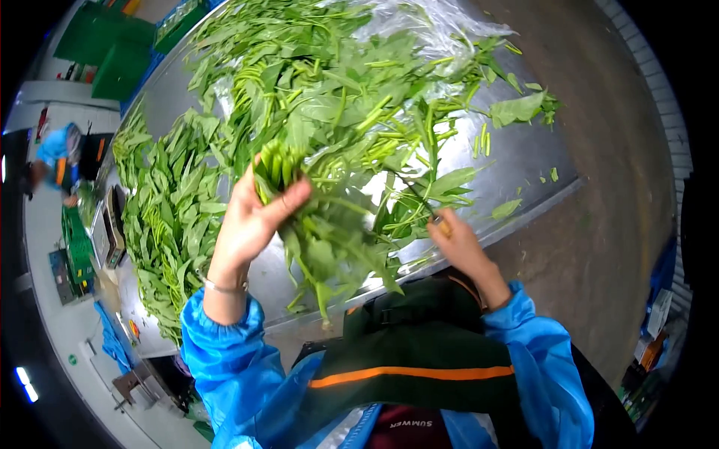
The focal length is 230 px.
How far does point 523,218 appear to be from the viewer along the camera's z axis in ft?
1.335

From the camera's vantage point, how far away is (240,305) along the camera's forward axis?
0.247 meters

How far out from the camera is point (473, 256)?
0.309 metres

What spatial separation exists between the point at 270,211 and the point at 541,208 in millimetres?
571

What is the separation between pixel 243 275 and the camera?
234 mm

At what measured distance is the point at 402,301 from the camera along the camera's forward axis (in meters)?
0.388

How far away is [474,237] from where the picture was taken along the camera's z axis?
0.324m

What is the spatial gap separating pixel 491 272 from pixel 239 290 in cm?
34.8

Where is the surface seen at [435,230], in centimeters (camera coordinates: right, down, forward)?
(14.5, -0.1, 35.7)

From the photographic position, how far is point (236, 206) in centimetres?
19.4

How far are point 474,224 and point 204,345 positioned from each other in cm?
54.0

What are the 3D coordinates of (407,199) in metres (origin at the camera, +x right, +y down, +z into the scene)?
(0.127, -0.066, 0.465)

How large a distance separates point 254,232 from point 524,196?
54.0 cm

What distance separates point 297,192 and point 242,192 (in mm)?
52

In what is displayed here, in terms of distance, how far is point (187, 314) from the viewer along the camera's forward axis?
23.6cm

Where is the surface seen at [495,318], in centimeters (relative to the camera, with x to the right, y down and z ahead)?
(23.1, 13.4, 28.4)

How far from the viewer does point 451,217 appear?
1.111 feet
